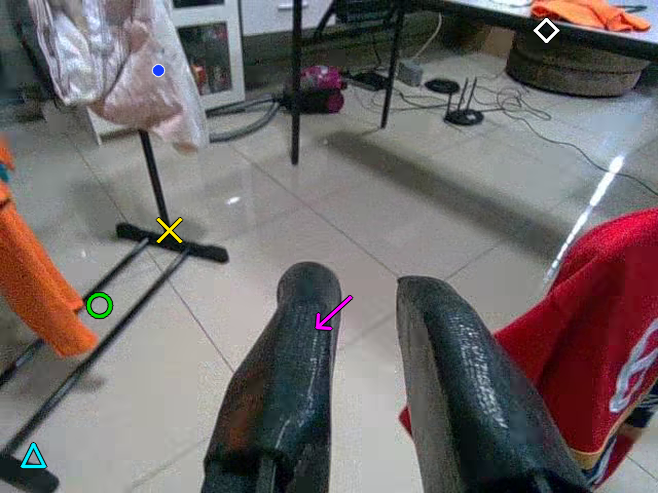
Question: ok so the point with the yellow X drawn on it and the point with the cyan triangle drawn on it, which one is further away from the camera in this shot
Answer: the point with the yellow X drawn on it

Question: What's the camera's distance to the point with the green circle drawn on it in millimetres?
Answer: 1019 mm

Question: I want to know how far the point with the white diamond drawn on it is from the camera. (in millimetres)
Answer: 839 mm

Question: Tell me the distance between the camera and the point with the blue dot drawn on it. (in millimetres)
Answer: 812 mm

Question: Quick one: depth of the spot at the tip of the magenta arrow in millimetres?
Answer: 71 mm

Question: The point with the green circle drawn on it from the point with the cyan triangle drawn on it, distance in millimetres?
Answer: 347 mm

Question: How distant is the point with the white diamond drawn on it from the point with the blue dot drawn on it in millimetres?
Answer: 785 mm

